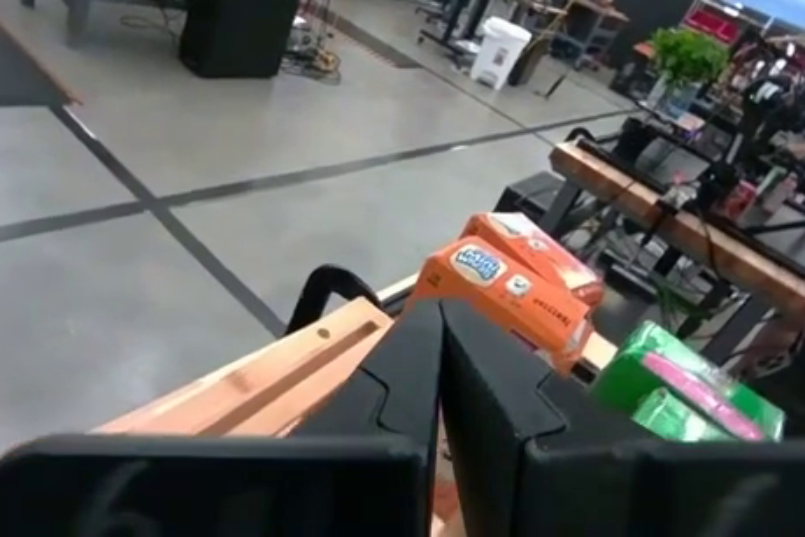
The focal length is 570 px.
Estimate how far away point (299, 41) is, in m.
4.011
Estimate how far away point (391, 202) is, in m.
2.839
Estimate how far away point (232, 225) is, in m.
2.204
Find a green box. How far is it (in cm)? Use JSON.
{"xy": [626, 379], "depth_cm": 26.5}
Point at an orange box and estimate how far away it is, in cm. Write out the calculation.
Location: (514, 236)
Opposite edges: (473, 215), (601, 284)
Apparent span = sqrt((601 - 473)**2 + (284 - 215)**2) = 145 px
Real span ~ 7.6 cm
Distance = focal length * real span / apparent span = 570 * 7.6 / 145 = 29.9 cm
